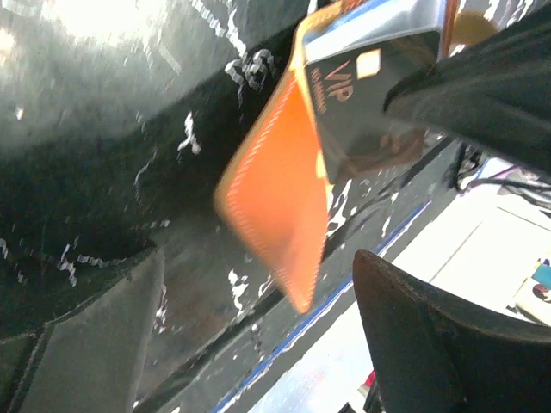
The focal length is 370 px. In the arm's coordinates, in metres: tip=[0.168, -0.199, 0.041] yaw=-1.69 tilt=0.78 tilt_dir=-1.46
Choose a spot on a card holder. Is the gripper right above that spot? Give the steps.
Card holder: pixel (271, 204)
Spot straight below the gripper: (211, 219)
Error right in the image ≈ 0.004 m
Error up in the image ≈ 0.026 m
Image right, in the arm's axes = (cos(yaw), sin(yaw)) = (cos(-1.69), sin(-1.69)) = (-0.119, -0.993)
Image up, in the arm's axes = (-sin(yaw), cos(yaw)) = (0.993, -0.119)
Move = error right · image right + error up · image up = 0.004 · (-0.119, -0.993) + 0.026 · (0.993, -0.119) = (0.025, -0.007) m
Goal = tip + move = (0.168, -0.199) + (0.025, -0.007) = (0.193, -0.206) m
Distance to move = √(0.025² + (-0.007)²) = 0.026 m
Lined up (within 0.02 m)? 0.026 ≥ 0.02, so no
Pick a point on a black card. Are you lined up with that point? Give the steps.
Black card: pixel (368, 144)
Spot straight below the gripper: (211, 219)
Error right in the image ≈ 0.084 m
Error up in the image ≈ 0.013 m
Image right, in the arm's axes = (cos(yaw), sin(yaw)) = (cos(-1.69), sin(-1.69)) = (-0.119, -0.993)
Image up, in the arm's axes = (-sin(yaw), cos(yaw)) = (0.993, -0.119)
Move = error right · image right + error up · image up = 0.084 · (-0.119, -0.993) + 0.013 · (0.993, -0.119) = (0.003, -0.085) m
Goal = tip + move = (0.168, -0.199) + (0.003, -0.085) = (0.171, -0.284) m
Distance to move = √(0.003² + (-0.085)²) = 0.085 m
Lined up (within 0.02 m)? 0.085 ≥ 0.02, so no
